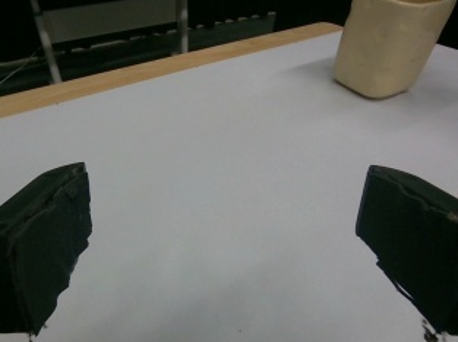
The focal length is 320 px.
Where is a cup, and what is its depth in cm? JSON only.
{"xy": [392, 44], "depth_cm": 34.4}
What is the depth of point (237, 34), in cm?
238.4
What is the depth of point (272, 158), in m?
0.307
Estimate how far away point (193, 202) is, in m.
0.262
